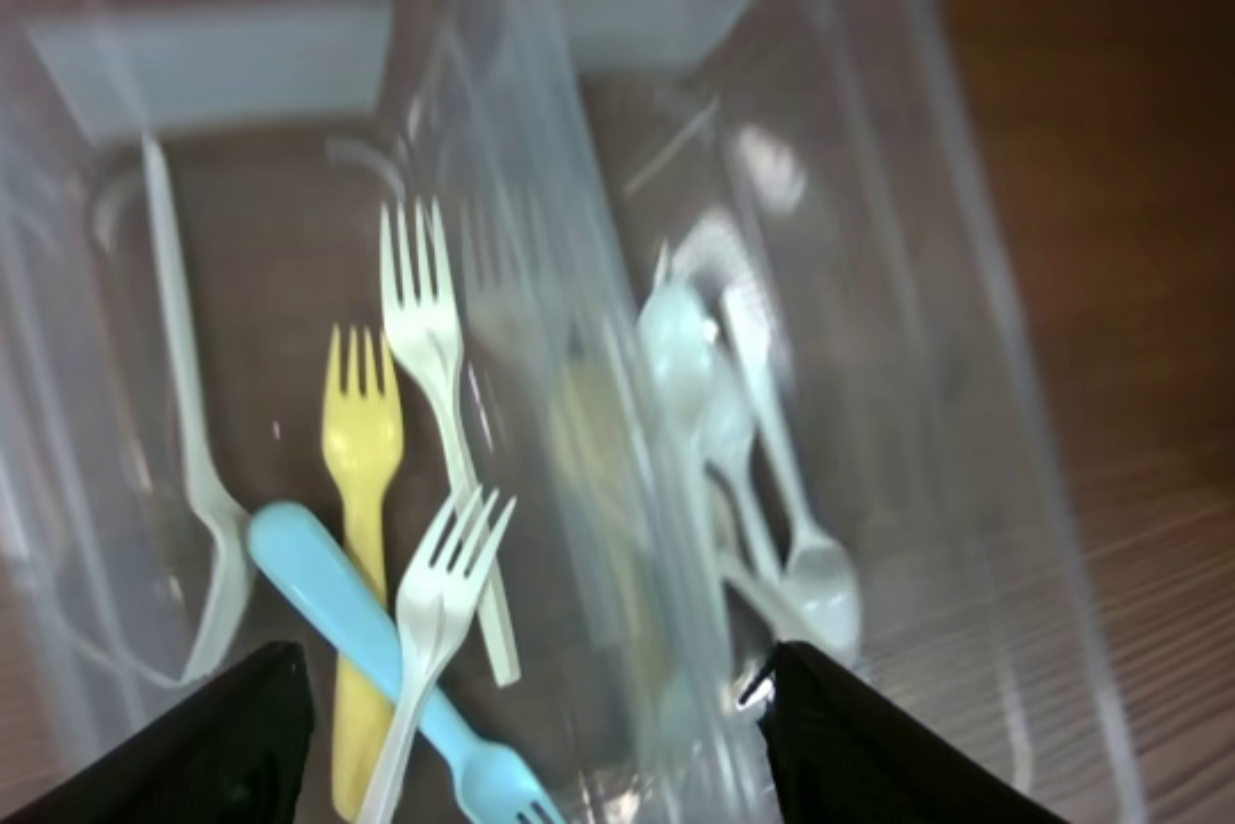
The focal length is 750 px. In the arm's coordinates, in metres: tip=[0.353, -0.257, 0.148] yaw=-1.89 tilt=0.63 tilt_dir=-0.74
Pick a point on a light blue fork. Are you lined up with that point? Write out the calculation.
Light blue fork: at (485, 786)
Spot straight below the gripper: (405, 568)
Offset right in the picture ≈ 0.030 m
Offset up in the picture ≈ -0.073 m
Picture right, in the arm's axes = (cos(yaw), sin(yaw)) = (cos(-1.89), sin(-1.89)) = (-0.314, -0.949)
Picture up, in the arm's axes = (-sin(yaw), cos(yaw)) = (0.949, -0.314)
Move = offset right × picture right + offset up × picture up = 0.030 × (-0.314, -0.949) + (-0.073) × (0.949, -0.314) = (-0.079, -0.006) m
Goal = tip + move = (0.353, -0.257) + (-0.079, -0.006) = (0.274, -0.263) m
Distance to move = √((-0.079)² + (-0.006)²) = 0.079 m
Lined up (within 0.02 m)? 0.079 ≥ 0.02, so no
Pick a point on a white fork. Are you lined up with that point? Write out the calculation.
White fork: at (419, 307)
Spot straight below the gripper: (405, 568)
Offset right in the picture ≈ 0.003 m
Offset up in the picture ≈ 0.089 m
Picture right, in the arm's axes = (cos(yaw), sin(yaw)) = (cos(-1.89), sin(-1.89)) = (-0.314, -0.949)
Picture up, in the arm's axes = (-sin(yaw), cos(yaw)) = (0.949, -0.314)
Move = offset right × picture right + offset up × picture up = 0.003 × (-0.314, -0.949) + 0.089 × (0.949, -0.314) = (0.084, -0.031) m
Goal = tip + move = (0.353, -0.257) + (0.084, -0.031) = (0.437, -0.288) m
Distance to move = √(0.084² + (-0.031)²) = 0.090 m
Lined up (within 0.02 m)? 0.090 ≥ 0.02, so no
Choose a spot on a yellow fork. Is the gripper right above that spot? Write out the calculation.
Yellow fork: at (364, 403)
Spot straight below the gripper: (405, 568)
Offset right in the picture ≈ -0.015 m
Offset up in the picture ≈ 0.054 m
Picture right, in the arm's axes = (cos(yaw), sin(yaw)) = (cos(-1.89), sin(-1.89)) = (-0.314, -0.949)
Picture up, in the arm's axes = (-sin(yaw), cos(yaw)) = (0.949, -0.314)
Move = offset right × picture right + offset up × picture up = -0.015 × (-0.314, -0.949) + 0.054 × (0.949, -0.314) = (0.056, -0.003) m
Goal = tip + move = (0.353, -0.257) + (0.056, -0.003) = (0.409, -0.260) m
Distance to move = √(0.056² + (-0.003)²) = 0.056 m
Lined up (within 0.02 m)? 0.056 ≥ 0.02, so no
